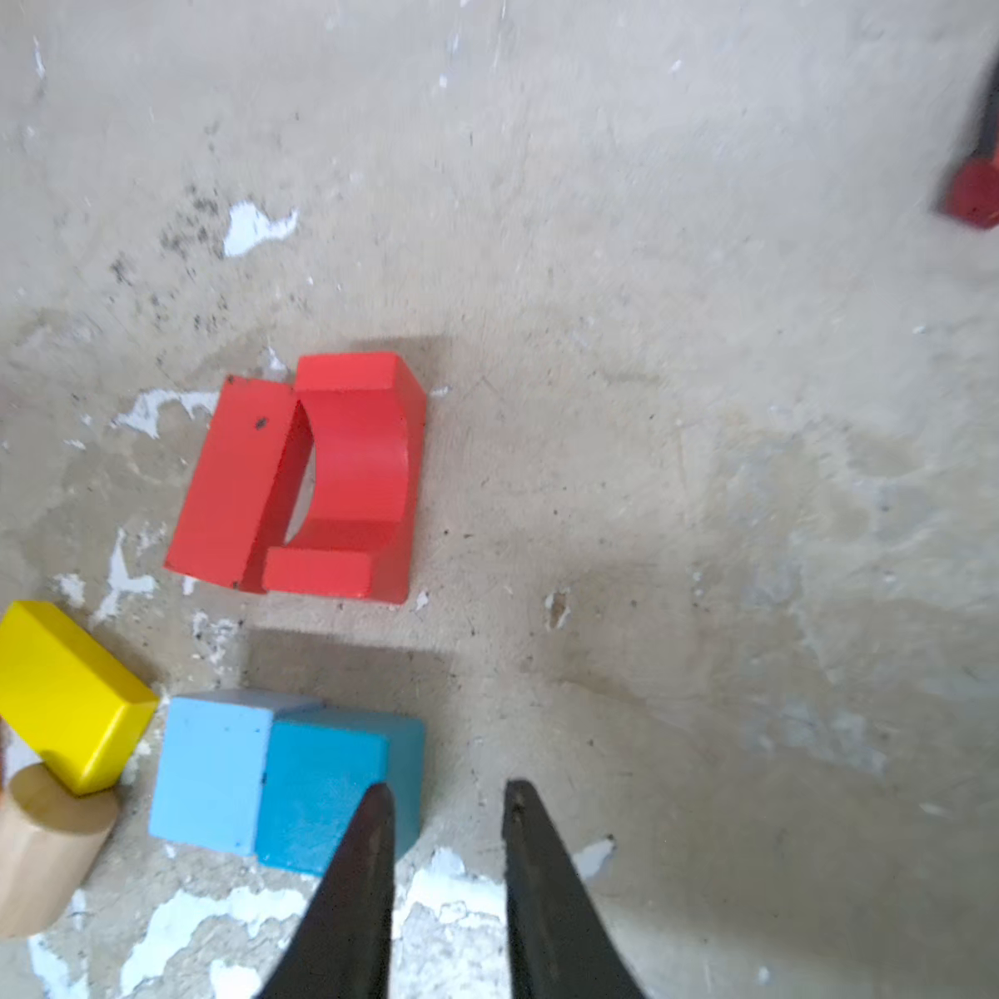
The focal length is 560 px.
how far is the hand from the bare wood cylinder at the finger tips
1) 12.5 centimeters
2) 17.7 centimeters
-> 1) 12.5 centimeters
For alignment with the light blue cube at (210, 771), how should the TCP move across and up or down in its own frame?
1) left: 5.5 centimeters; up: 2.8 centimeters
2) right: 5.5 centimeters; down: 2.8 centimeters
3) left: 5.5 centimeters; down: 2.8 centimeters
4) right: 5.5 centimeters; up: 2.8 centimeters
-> 3) left: 5.5 centimeters; down: 2.8 centimeters
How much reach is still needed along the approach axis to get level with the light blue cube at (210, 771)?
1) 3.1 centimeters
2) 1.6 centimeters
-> 1) 3.1 centimeters
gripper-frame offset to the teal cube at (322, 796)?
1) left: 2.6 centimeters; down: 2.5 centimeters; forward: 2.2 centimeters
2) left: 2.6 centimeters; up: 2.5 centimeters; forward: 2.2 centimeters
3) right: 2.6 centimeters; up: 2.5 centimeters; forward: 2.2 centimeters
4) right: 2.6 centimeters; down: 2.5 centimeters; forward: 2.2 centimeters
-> 1) left: 2.6 centimeters; down: 2.5 centimeters; forward: 2.2 centimeters
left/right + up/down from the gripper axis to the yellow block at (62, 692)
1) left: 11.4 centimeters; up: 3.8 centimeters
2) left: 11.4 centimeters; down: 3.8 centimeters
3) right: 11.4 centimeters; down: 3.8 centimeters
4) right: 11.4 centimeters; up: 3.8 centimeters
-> 2) left: 11.4 centimeters; down: 3.8 centimeters
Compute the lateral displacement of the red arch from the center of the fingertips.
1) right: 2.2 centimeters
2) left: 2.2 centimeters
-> 2) left: 2.2 centimeters
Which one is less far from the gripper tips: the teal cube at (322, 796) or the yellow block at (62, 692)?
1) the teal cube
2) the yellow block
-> 1) the teal cube
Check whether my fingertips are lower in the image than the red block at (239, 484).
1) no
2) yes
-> 2) yes
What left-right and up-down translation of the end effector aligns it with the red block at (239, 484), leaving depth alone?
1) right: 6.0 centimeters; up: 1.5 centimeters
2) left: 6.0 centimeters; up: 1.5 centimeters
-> 2) left: 6.0 centimeters; up: 1.5 centimeters
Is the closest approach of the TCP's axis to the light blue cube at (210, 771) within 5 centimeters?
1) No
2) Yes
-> 1) No
